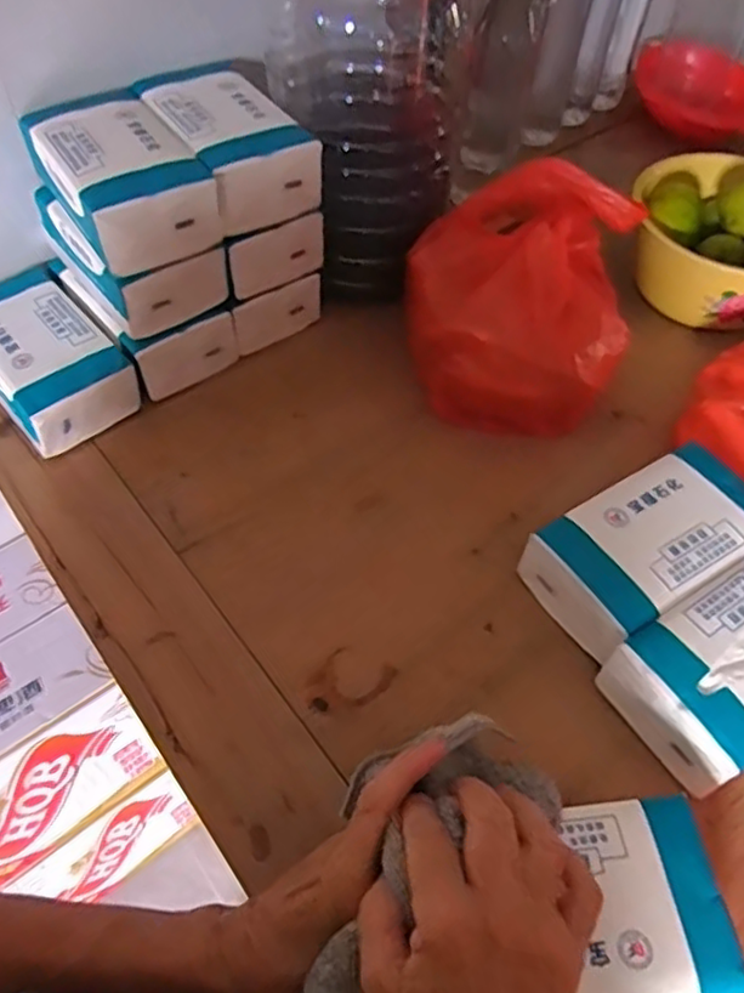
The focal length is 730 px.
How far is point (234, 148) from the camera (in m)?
0.55
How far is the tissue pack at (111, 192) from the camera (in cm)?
54.6
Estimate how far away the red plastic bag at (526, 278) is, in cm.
59.6
